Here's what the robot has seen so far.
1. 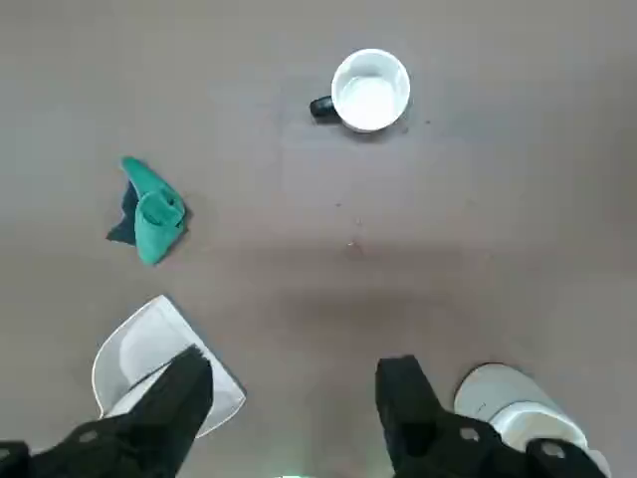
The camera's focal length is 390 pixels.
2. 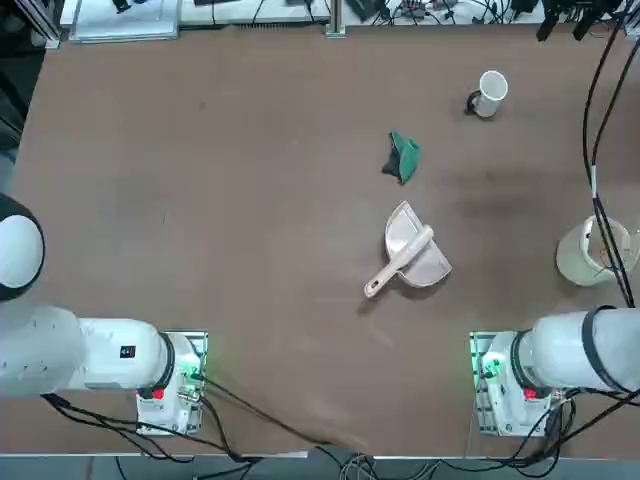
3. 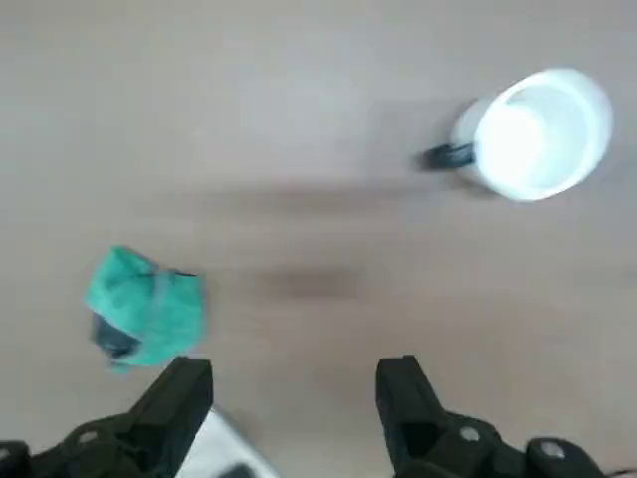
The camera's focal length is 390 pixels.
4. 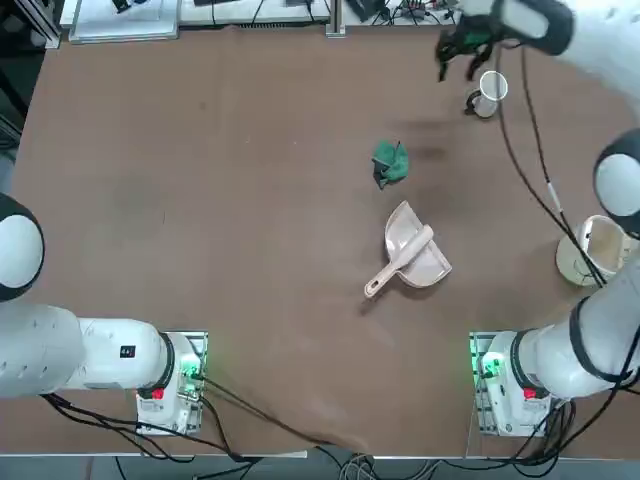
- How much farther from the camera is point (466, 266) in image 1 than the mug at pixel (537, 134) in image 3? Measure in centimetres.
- 23.5 cm
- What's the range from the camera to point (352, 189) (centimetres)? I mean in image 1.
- 57.5 cm
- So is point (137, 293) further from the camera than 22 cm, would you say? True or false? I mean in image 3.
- True
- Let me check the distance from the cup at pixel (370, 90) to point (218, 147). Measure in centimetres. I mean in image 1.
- 23.6 cm
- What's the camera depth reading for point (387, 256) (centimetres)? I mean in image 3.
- 40.7 cm
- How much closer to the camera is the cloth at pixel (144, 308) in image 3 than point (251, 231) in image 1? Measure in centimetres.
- 18.7 cm
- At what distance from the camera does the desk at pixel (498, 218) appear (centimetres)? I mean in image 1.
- 57.5 cm
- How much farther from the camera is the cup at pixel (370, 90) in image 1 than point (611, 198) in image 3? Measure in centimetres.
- 14.0 cm
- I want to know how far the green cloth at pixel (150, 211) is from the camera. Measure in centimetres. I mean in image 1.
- 56.1 cm
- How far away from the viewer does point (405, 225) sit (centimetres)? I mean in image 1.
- 58.2 cm
